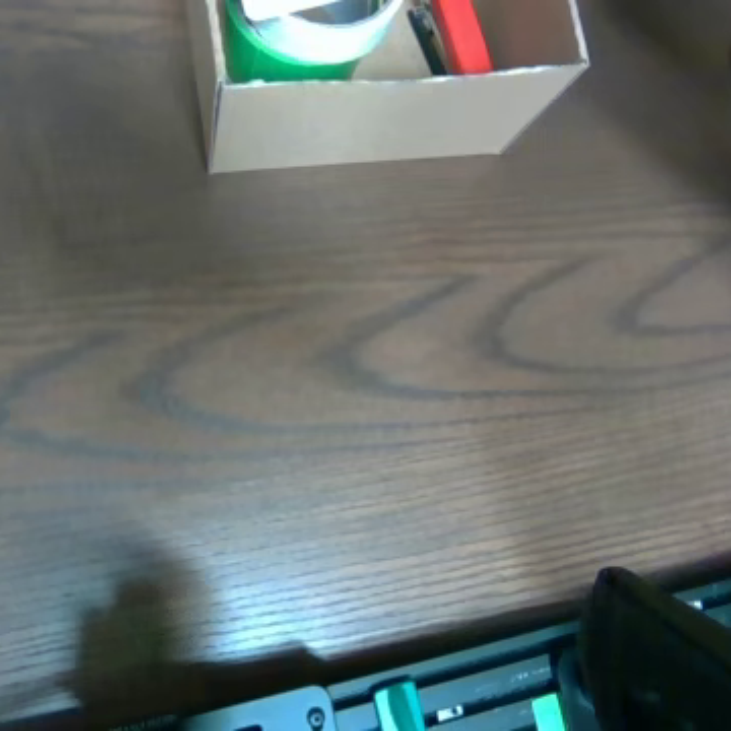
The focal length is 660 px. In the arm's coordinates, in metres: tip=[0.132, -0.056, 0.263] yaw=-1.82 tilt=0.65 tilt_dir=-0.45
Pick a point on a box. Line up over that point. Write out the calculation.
Box: at (285, 122)
Spot straight below the gripper: (196, 517)
Error right in the picture ≈ 0.037 m
Error up in the picture ≈ 0.202 m
Picture right, in the arm's axes = (cos(yaw), sin(yaw)) = (cos(-1.82), sin(-1.82)) = (-0.247, -0.969)
Picture up, in the arm's axes = (-sin(yaw), cos(yaw)) = (0.969, -0.247)
Move = error right · picture right + error up · picture up = 0.037 · (-0.247, -0.969) + 0.202 · (0.969, -0.247) = (0.187, -0.086) m
Target = tip + move = (0.132, -0.056) + (0.187, -0.086) = (0.319, -0.142) m
Length of the move = √(0.187² + (-0.086)²) = 0.206 m
Lined up to begin with (within 0.02 m)? 0.206 ≥ 0.02, so no
